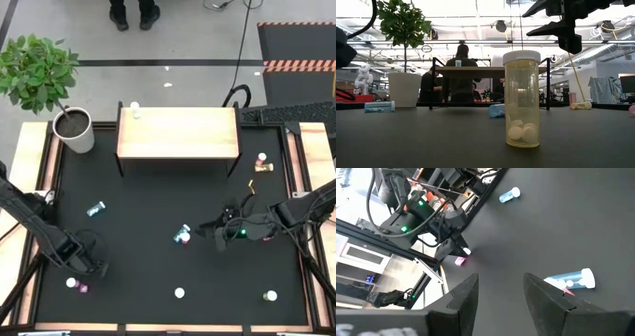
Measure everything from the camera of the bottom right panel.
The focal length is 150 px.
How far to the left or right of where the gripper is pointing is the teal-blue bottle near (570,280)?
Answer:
Right by 112 mm
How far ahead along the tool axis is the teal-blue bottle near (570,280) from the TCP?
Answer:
94 mm
